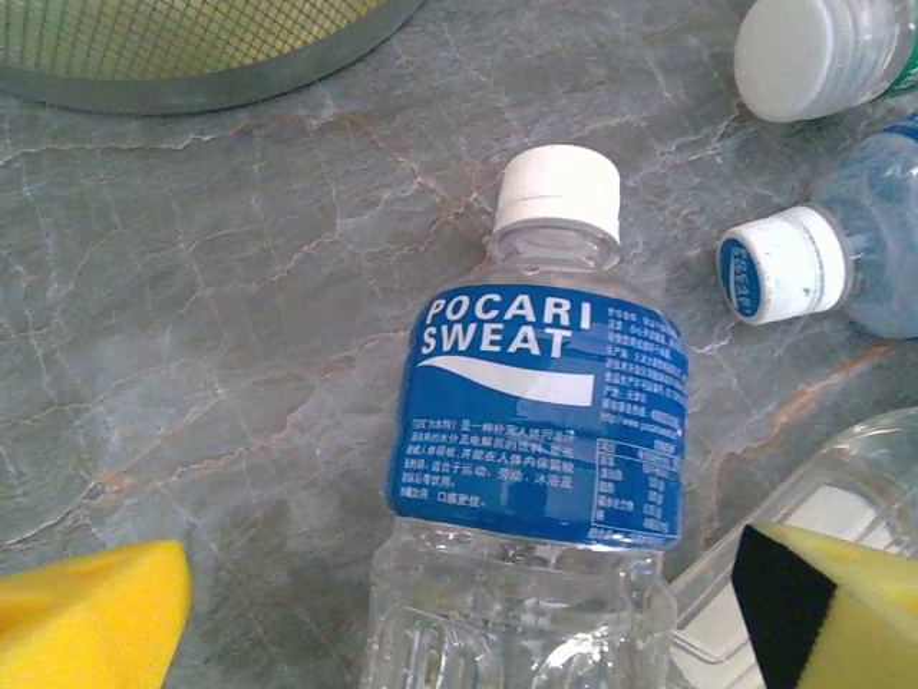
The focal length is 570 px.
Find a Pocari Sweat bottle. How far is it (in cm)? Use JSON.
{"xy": [545, 416], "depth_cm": 9.8}
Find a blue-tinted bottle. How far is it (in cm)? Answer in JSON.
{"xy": [861, 231], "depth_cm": 15.2}
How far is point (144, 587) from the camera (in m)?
0.083
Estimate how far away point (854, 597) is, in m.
0.066
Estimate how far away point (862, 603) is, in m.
0.065
